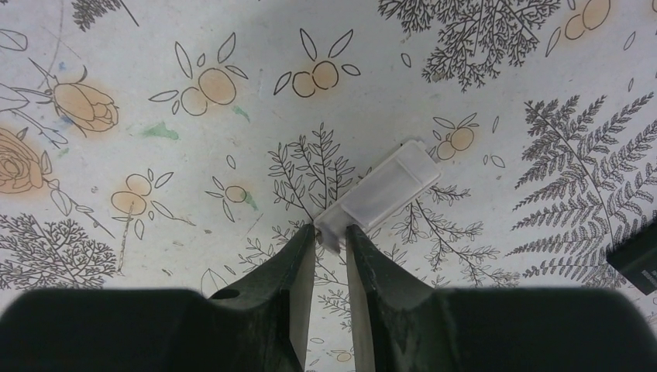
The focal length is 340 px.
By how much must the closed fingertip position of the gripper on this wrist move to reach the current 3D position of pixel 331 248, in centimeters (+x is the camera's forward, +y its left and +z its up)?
(0.8, -0.1, -0.9)

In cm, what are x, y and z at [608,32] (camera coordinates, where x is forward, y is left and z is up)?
(11.9, -9.9, 5.6)

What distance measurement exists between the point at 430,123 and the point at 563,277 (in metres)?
0.137

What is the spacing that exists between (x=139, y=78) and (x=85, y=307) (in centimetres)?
9.7

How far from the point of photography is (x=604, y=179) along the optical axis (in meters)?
0.155

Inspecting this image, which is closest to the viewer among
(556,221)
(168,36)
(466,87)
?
(168,36)

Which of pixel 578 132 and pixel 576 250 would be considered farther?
pixel 576 250

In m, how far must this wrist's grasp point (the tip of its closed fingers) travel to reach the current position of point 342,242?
0.011

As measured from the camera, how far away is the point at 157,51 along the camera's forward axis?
4.13 inches

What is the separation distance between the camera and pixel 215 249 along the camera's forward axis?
5.88 inches

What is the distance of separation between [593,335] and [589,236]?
0.183m

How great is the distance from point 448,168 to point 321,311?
0.100 m

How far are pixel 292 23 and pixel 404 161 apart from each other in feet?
0.213

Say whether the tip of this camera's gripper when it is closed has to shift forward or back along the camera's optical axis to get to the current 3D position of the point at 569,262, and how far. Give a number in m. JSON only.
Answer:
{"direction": "forward", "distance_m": 0.035}

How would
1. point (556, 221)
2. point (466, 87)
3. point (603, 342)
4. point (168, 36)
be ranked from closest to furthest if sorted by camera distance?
1. point (603, 342)
2. point (168, 36)
3. point (466, 87)
4. point (556, 221)

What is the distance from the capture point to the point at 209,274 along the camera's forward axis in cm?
15.7

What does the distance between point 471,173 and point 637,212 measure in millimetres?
101

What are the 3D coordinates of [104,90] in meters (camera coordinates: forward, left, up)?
(0.109, 0.075, 0.033)

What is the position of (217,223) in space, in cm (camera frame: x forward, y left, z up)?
(14.2, 4.9, -1.4)

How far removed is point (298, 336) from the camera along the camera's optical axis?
0.292ft

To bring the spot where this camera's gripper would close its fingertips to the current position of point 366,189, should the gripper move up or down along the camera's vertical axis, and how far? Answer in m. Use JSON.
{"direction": "up", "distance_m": 0.018}

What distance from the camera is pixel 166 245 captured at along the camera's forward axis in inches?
5.71

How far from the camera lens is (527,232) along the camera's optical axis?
6.59 inches

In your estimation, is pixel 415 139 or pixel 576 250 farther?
pixel 576 250

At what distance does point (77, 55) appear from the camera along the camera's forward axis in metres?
0.103

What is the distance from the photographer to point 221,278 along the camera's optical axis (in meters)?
0.159
